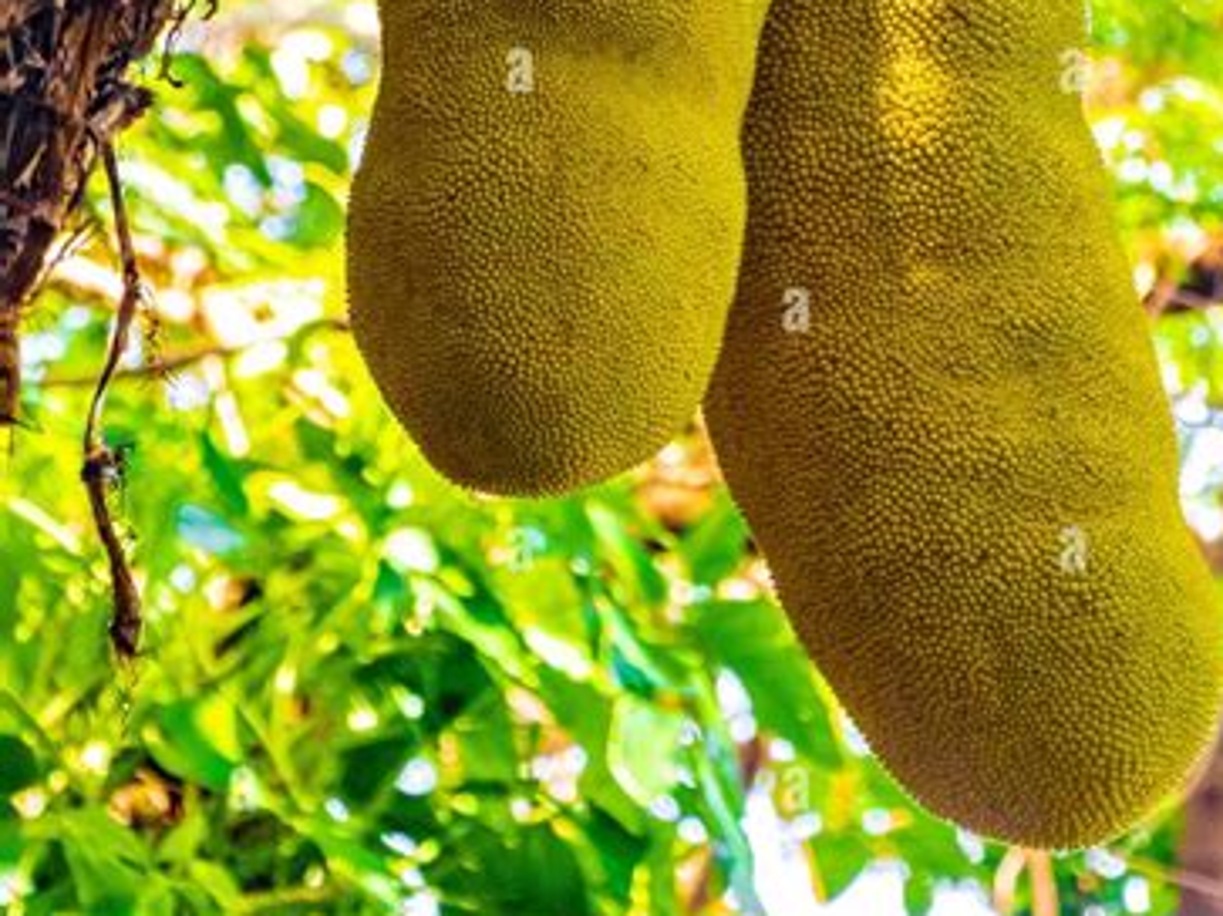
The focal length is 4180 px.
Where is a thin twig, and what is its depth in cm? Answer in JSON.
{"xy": [102, 452], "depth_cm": 149.7}
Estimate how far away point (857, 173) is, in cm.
142.7
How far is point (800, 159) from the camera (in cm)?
143.3
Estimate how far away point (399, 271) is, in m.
1.32
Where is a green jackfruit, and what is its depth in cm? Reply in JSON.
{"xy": [951, 324], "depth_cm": 139.9}
